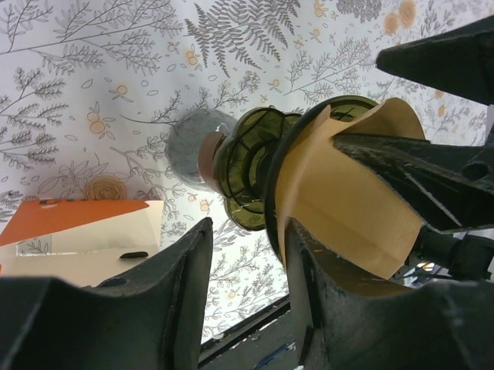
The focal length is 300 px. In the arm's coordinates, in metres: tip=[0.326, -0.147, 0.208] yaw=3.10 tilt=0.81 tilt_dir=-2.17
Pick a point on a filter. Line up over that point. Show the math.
Filter: at (347, 216)
Spot straight below the gripper: (158, 172)
Error right in the picture: about 0.063 m
Error up in the picture: about -0.004 m
Picture right, in the arm's axes = (cos(yaw), sin(yaw)) = (cos(3.10), sin(3.10)) = (-0.999, 0.042)
Picture up, in the arm's axes = (-sin(yaw), cos(yaw)) = (-0.042, -0.999)
Move = error right * picture right + error up * picture up = 0.063 * (-0.999, 0.042) + (-0.004) * (-0.042, -0.999) = (-0.063, 0.007) m
Target = tip + move = (0.326, -0.147) + (-0.063, 0.007) = (0.263, -0.140) m
Length of the move = sqrt((-0.063)^2 + 0.007^2) = 0.063 m
Lined up before the move (within 0.02 m)? 0.063 >= 0.02, so no
